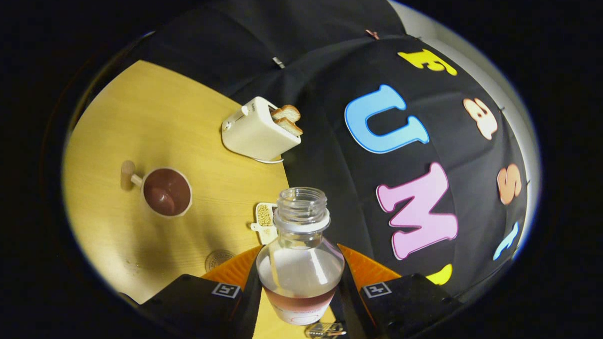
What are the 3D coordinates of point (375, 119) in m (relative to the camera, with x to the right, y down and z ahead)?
(0.298, -0.241, 0.596)

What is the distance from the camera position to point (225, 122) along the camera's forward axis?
0.438 meters

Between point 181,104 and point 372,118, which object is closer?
point 181,104

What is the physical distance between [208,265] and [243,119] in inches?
15.68

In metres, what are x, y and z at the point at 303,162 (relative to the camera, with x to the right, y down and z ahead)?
(0.008, -0.036, 0.694)

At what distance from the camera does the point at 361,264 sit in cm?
9.3

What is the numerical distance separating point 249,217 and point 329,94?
2.289ft

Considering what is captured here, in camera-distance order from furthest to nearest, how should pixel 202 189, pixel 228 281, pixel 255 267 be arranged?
pixel 202 189
pixel 255 267
pixel 228 281

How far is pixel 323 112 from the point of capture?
27.69 inches

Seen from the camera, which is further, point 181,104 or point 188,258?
point 181,104

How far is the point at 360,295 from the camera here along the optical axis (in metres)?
0.056

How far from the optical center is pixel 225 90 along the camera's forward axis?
87.6 cm

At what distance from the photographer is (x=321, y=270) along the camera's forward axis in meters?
0.084

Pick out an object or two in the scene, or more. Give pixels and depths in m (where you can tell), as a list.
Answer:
- round coaster (218,259): 0.243 m
- cup (167,192): 0.208 m
- cream toaster (258,129): 0.404 m
- wooden table (144,118)
- clear plastic bottle (301,218)

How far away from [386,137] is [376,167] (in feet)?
0.482

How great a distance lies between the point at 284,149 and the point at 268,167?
0.136 m

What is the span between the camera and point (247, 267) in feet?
0.304

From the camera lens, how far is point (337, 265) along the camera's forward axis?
91 millimetres
